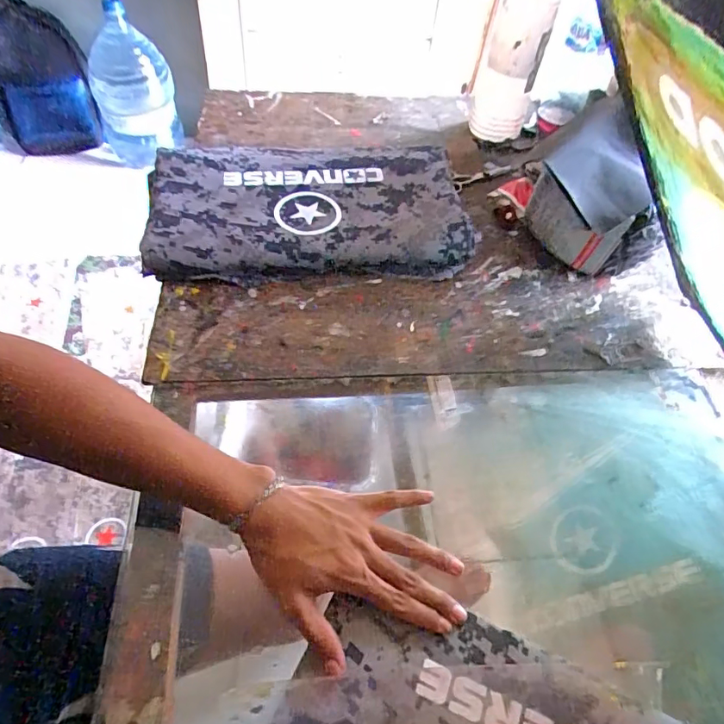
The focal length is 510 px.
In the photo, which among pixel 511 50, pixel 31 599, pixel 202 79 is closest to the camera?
pixel 31 599

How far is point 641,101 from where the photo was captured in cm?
36.7

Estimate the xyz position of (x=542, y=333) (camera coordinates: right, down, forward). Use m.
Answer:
(0.202, -0.031, 0.572)

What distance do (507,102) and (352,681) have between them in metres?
0.767

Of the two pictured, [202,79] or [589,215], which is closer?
[589,215]

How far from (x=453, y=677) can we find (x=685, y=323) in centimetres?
47.8

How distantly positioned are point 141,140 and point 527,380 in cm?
158.2

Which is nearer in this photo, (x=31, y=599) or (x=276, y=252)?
(x=31, y=599)

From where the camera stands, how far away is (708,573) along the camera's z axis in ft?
1.402

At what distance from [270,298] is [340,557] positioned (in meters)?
0.305

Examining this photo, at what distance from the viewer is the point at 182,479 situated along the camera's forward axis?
1.217 ft

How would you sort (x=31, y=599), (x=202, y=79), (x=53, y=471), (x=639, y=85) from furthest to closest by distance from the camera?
1. (x=202, y=79)
2. (x=53, y=471)
3. (x=31, y=599)
4. (x=639, y=85)

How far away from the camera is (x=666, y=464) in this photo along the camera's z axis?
0.483 metres

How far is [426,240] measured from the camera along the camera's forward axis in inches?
23.03

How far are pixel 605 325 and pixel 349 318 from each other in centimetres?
29.3

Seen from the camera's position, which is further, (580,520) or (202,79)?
(202,79)

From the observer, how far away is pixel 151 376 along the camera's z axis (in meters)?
0.499

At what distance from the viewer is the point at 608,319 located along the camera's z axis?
0.592m

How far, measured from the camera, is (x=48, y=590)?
16.83 inches

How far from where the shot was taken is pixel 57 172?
5.355 ft

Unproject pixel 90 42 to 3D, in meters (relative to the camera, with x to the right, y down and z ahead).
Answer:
(-0.774, -0.909, 1.439)

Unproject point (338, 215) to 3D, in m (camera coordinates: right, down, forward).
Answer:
(-0.028, -0.172, 0.599)

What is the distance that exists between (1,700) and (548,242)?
27.33 inches
